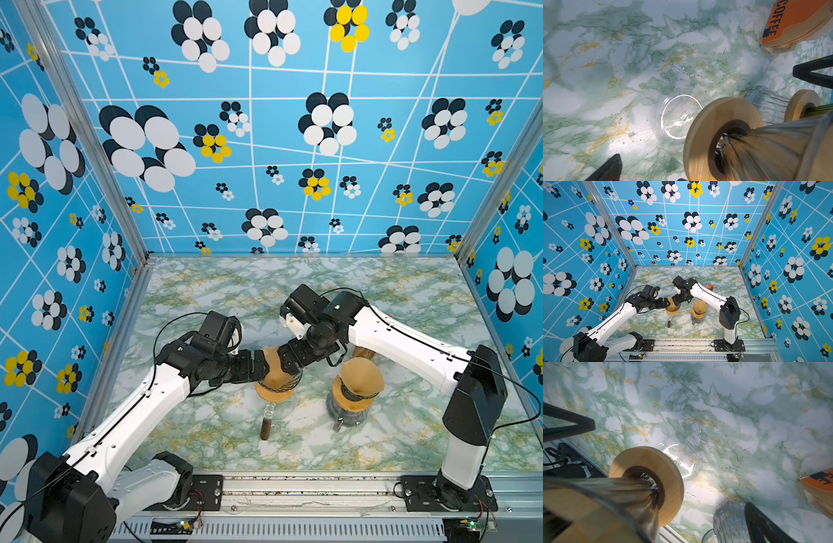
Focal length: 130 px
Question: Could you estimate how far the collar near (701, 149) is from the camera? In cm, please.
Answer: Its depth is about 11.7 cm.

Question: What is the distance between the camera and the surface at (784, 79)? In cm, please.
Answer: It's 37.7 cm away.

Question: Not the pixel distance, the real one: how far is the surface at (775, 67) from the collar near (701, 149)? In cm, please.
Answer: About 33.9 cm.

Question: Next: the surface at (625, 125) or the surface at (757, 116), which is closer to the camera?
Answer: The closer one is the surface at (757, 116).

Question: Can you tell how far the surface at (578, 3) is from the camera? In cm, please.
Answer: About 15.4 cm from the camera.

